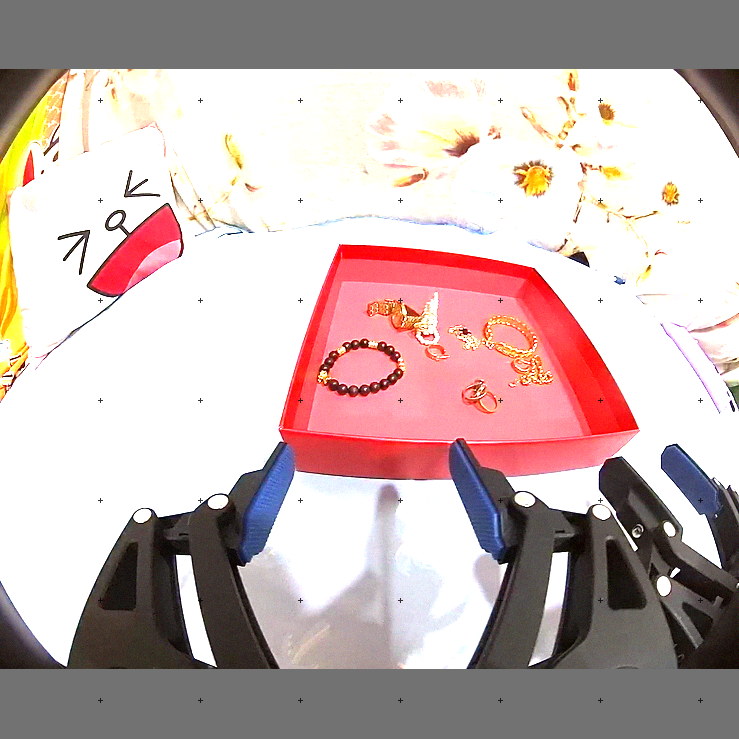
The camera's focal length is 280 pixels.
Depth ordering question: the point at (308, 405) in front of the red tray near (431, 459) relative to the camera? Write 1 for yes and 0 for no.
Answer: 0
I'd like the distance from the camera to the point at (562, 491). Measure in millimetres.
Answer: 154 millimetres
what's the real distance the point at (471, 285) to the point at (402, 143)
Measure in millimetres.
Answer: 239 millimetres
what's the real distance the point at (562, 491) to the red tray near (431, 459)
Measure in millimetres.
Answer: 112 millimetres
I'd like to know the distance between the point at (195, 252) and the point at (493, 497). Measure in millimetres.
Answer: 455 millimetres
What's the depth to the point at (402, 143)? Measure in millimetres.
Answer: 315 millimetres
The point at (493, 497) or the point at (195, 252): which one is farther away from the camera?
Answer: The point at (195, 252)
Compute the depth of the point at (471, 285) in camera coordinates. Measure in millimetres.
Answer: 320 millimetres
